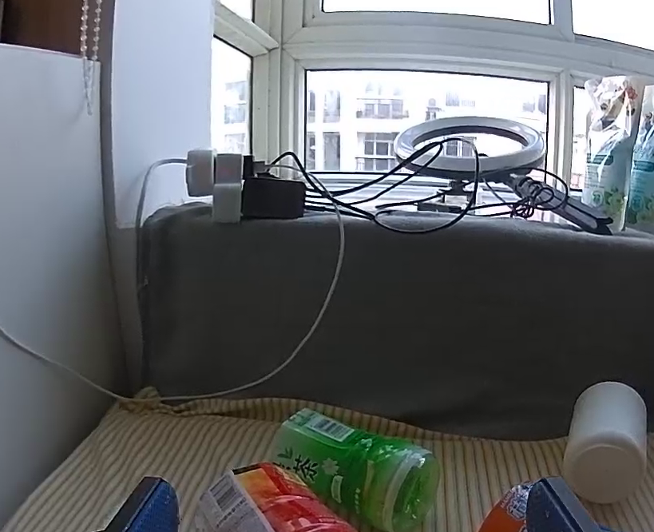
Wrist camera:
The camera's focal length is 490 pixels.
I want the depth gap: how far behind the point at (x=608, y=514) is the point at (x=261, y=69) in metres? Format: JSON
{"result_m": 0.856}
I want the depth gap: how far behind the green bottle at (x=362, y=465) is the point at (x=434, y=45) in metres? Format: JSON
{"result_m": 0.811}
I want the depth gap: how far behind the white jar at (x=606, y=449) is the point at (x=109, y=105) in metres? Format: JSON
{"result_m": 0.201}
I want the depth gap: how far behind the point at (x=538, y=525) is the point at (x=230, y=439) in metres? Format: JSON
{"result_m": 0.337}
What's the distance from my viewpoint to the point at (x=620, y=256) in metres? Format: JSON
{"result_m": 0.432}
distance the white jar at (x=606, y=449) and the green bottle at (x=362, y=465)
[metres] Format: JSON
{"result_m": 0.186}
